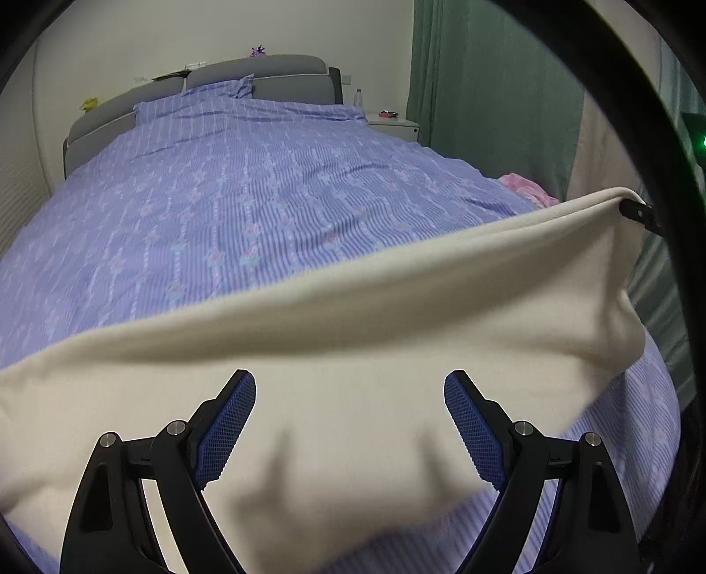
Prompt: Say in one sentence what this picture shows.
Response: A cream piece of fabric is stretched out in front of a bed with purple striped bedding, with black gripper fingers in the foreground.

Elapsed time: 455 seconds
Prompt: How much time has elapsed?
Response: 455 seconds have elapsed.

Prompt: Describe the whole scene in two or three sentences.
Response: This is a bedroom with a large bed that has a grey padded headboard and purple striped, floral bedding. A cream piece of fabric hangs across the front, with its right corner held up by a black clip or gripper. A small white bedside table stands near the head of the bed, and something pink lies at the right edge of the bed.

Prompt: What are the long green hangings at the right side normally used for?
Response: Covering a window

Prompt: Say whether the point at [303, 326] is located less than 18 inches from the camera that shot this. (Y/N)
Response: Y

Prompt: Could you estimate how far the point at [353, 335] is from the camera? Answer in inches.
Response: 7.6

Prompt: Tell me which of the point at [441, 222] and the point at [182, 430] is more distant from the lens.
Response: point at [441, 222]

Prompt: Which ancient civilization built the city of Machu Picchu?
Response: The Inca

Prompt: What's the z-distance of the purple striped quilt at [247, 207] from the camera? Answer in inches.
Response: 14.1

